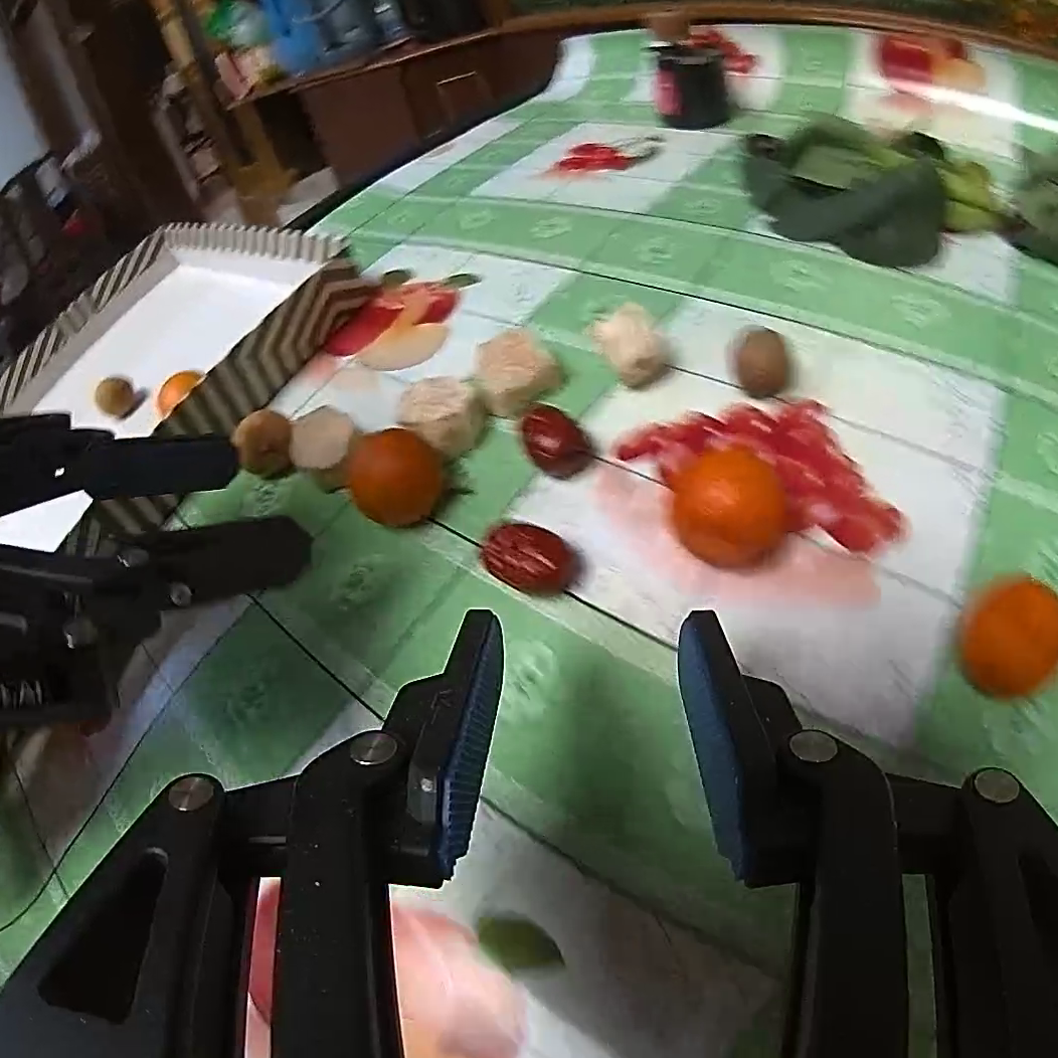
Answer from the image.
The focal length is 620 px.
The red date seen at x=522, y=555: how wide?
19 millimeters
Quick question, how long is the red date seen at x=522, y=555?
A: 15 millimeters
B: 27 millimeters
B
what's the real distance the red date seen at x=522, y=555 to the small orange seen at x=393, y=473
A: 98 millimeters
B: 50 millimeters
B
